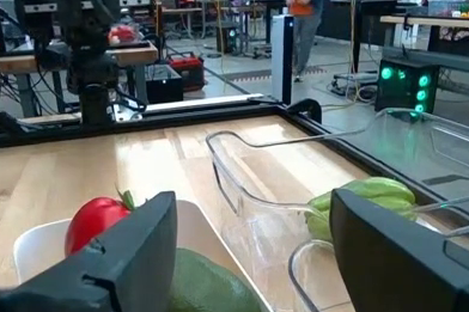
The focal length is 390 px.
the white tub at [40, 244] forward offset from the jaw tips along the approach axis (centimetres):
15.1
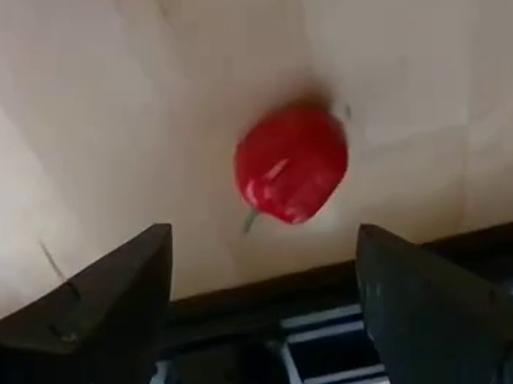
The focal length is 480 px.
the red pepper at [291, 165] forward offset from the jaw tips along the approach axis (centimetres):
3.3
